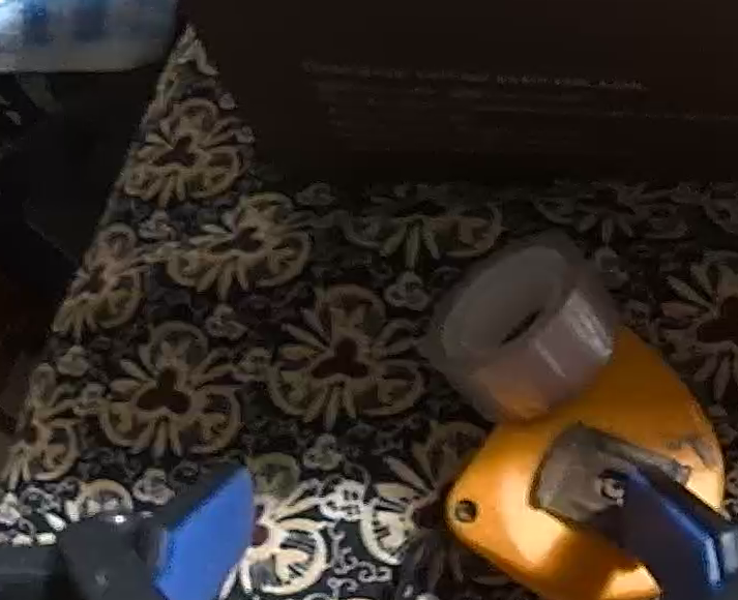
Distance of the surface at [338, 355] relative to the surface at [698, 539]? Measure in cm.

Looks like 11.8 centimeters.

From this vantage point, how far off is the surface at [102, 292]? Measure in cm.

The surface at [102, 292] sits about 22.3 centimeters away.

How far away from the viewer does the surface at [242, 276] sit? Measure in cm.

Roughly 21.3 centimeters.

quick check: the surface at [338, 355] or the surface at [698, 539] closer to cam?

Going with the surface at [698, 539].

